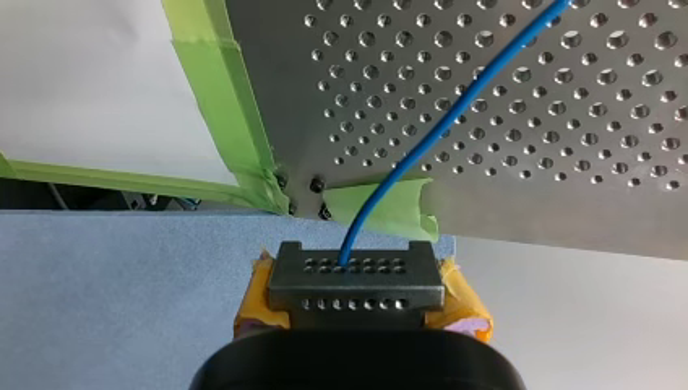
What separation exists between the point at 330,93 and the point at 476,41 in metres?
0.091

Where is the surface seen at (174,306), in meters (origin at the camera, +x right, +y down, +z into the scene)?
(-0.170, 0.096, 0.486)

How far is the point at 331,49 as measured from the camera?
27.5 centimetres

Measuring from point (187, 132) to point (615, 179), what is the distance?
0.289 m

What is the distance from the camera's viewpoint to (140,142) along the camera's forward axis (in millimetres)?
387

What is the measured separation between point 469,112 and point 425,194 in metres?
0.078

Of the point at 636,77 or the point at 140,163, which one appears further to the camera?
the point at 140,163

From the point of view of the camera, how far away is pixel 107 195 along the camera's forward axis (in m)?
0.808

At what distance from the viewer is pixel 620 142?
0.272m

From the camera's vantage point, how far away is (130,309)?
0.494 m

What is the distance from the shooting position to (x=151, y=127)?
1.209ft

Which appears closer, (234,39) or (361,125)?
(234,39)

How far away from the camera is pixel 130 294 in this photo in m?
0.480

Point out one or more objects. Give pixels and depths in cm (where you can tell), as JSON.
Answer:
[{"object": "curled green tape", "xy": [398, 208], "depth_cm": 34.8}, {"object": "blue cable", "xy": [430, 142]}]

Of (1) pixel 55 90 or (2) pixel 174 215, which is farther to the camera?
(2) pixel 174 215

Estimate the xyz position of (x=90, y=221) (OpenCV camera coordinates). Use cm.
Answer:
(-22.3, 1.1, 42.7)

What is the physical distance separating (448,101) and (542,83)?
2.00 inches

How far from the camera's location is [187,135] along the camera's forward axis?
364 mm
